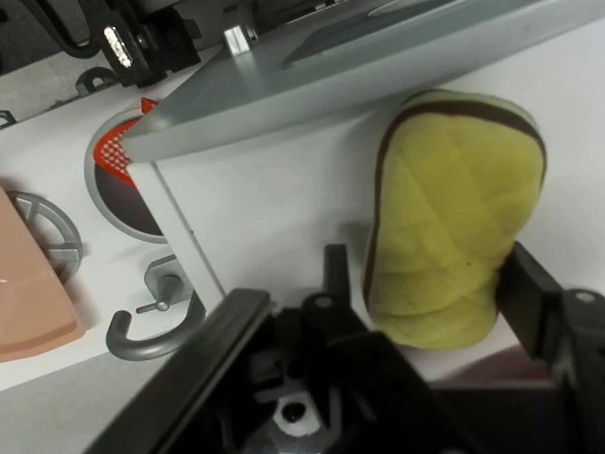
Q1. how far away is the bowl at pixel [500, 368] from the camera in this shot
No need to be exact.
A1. 22cm

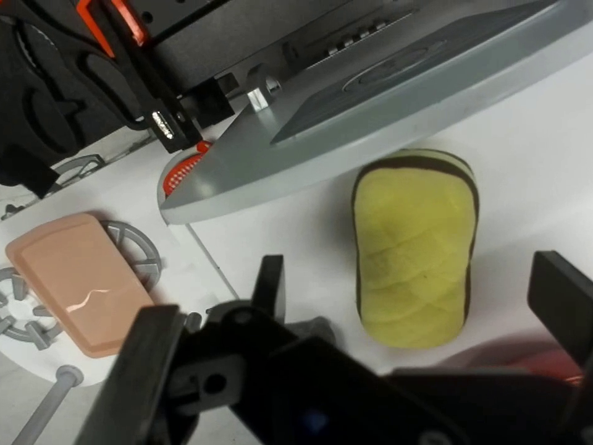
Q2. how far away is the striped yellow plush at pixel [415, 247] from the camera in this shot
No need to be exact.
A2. 17cm

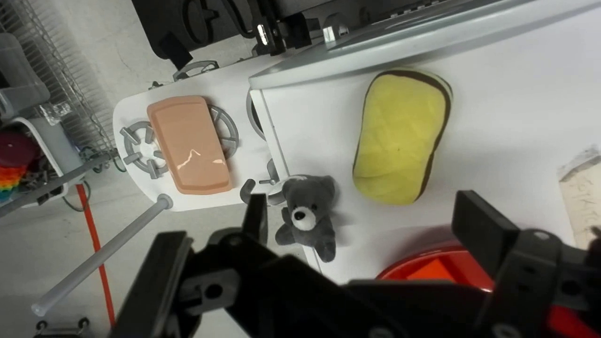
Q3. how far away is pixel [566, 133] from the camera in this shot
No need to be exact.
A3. 22cm

